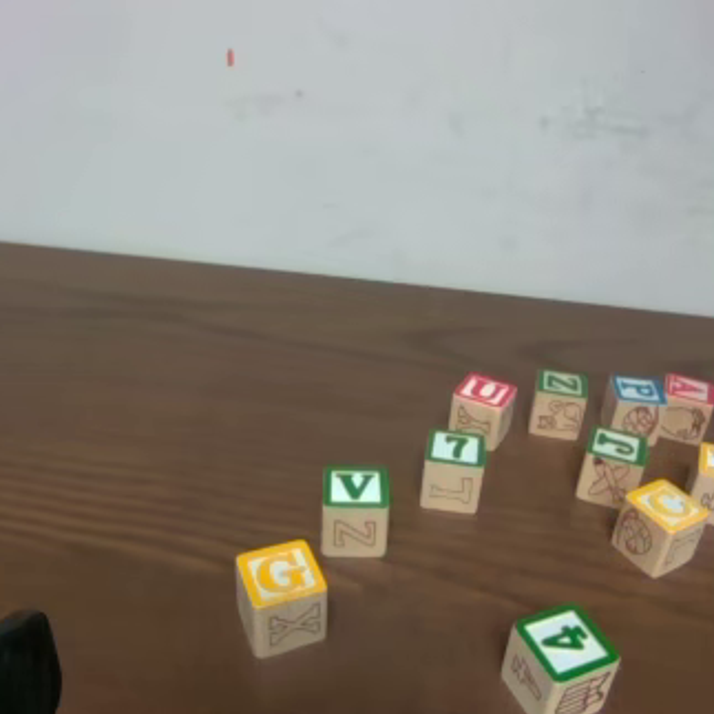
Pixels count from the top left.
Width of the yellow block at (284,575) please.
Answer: The yellow block at (284,575) is approximately 0.030m in width.
